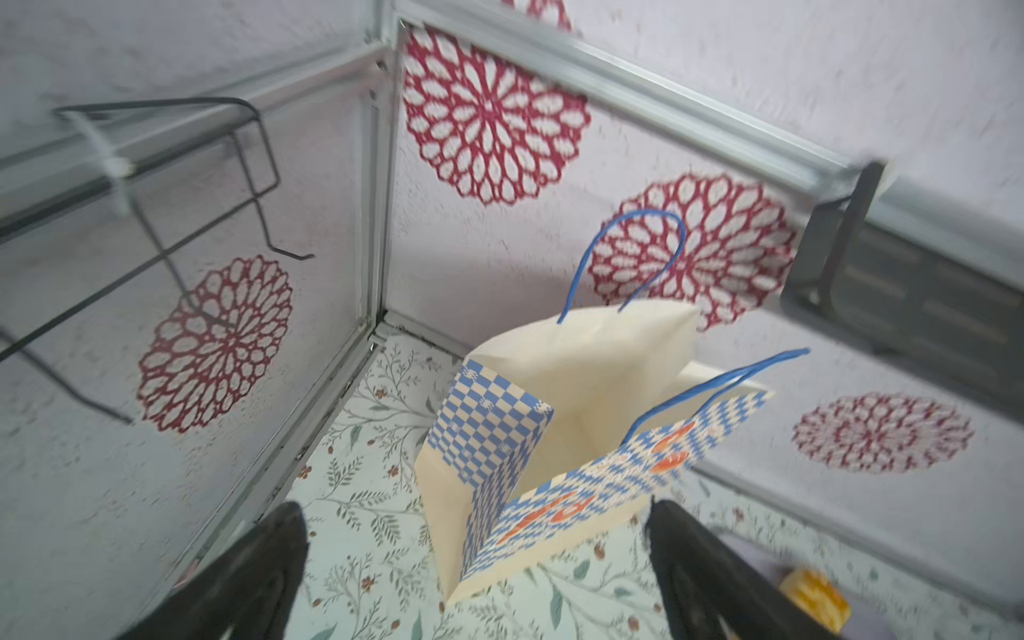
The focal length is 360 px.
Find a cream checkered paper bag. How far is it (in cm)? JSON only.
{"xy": [574, 478], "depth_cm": 26.5}
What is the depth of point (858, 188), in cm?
28.1
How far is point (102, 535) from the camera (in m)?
0.29
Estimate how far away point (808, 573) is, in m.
0.49
